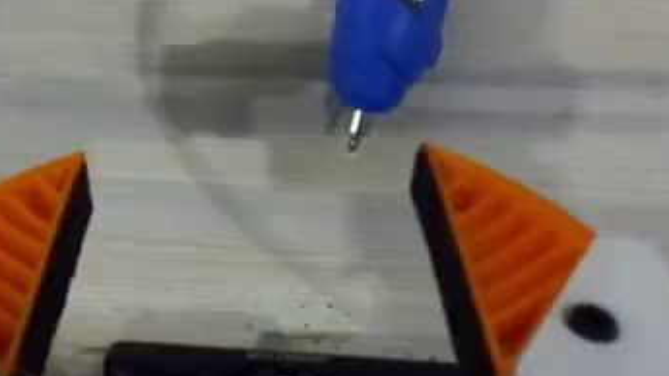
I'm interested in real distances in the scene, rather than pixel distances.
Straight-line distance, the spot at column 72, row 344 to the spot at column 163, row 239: 8.6 centimeters.
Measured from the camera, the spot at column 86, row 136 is 34.4 centimeters away.
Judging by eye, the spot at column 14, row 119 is 33.9 centimeters from the camera.
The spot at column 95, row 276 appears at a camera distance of 37.5 centimeters.
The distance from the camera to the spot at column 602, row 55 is 34.3 centimeters.
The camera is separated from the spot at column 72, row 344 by 39.0 centimeters.
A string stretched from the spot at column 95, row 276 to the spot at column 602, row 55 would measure 27.5 centimeters.
